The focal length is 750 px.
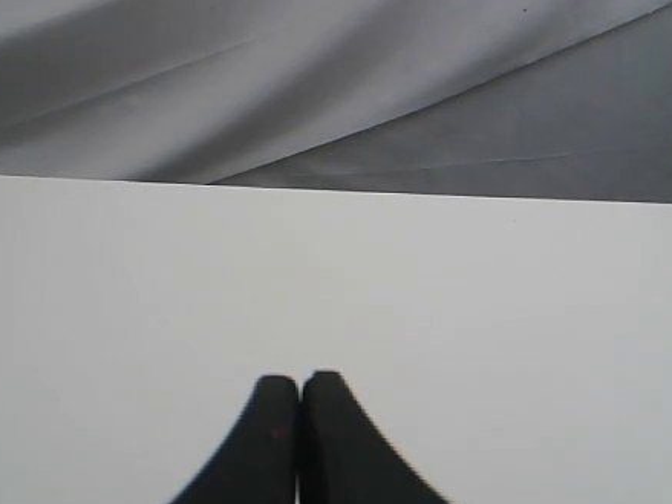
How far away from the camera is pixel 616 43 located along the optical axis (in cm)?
108.9

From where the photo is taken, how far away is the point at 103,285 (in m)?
0.541

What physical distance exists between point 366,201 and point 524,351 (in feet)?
0.797

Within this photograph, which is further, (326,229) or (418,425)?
(326,229)

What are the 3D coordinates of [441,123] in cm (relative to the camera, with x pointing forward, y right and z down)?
(111.8, 15.4, -18.8)

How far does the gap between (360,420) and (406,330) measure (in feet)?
1.314

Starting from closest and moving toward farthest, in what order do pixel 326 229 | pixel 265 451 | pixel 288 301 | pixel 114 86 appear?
pixel 265 451 → pixel 288 301 → pixel 326 229 → pixel 114 86

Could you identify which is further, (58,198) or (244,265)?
(58,198)

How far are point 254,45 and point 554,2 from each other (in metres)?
0.411

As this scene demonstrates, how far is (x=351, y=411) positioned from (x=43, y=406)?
1.203ft

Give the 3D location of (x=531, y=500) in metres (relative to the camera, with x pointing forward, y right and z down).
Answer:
(0.371, 0.094, 0.119)

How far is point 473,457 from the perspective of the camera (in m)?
0.395

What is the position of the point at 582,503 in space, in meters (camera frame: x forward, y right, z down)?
(0.370, 0.117, 0.120)

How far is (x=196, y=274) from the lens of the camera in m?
0.556

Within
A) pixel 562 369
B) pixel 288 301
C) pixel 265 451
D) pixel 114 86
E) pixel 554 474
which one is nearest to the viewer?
pixel 265 451

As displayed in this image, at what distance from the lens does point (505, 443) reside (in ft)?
1.328

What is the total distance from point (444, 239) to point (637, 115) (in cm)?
65.8

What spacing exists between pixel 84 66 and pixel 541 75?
2.101 ft

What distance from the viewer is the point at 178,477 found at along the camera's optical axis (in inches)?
14.77

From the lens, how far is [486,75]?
1.087 m

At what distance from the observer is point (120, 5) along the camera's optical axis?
989 mm

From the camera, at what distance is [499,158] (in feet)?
3.767

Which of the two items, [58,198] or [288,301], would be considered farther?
[58,198]
